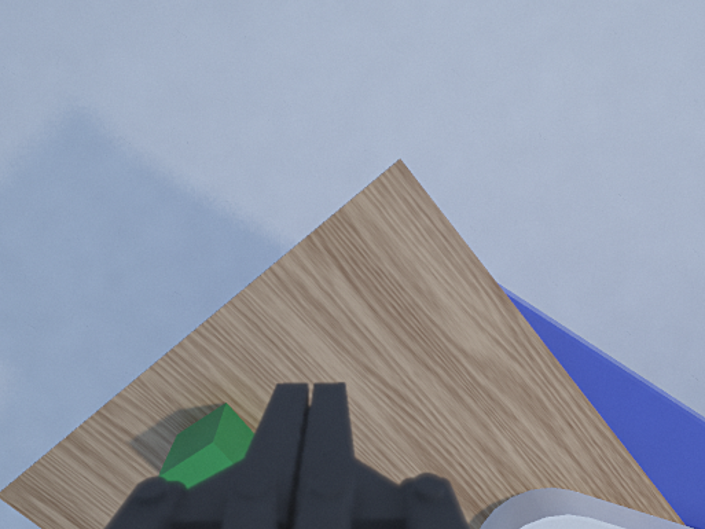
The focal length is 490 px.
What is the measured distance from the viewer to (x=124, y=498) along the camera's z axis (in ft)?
0.89

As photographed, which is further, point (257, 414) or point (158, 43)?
point (158, 43)

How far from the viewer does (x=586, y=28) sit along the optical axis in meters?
0.92

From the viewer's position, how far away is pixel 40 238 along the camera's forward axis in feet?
3.21

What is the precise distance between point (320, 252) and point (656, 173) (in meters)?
1.02

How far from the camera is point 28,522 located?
3.851ft

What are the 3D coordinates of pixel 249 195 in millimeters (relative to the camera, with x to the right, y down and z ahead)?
(-203, -135, 977)

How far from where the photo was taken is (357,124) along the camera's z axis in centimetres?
94.9

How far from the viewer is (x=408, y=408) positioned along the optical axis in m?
0.26

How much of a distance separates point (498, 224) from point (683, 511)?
0.77m

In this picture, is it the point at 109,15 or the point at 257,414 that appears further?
the point at 109,15

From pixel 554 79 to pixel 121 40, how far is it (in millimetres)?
798

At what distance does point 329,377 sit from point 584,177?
921mm

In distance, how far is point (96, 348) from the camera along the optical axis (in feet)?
3.46

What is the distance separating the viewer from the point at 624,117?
3.189 ft

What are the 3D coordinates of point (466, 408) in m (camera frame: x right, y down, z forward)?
(0.061, 0.078, 0.265)

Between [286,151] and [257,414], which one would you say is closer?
[257,414]
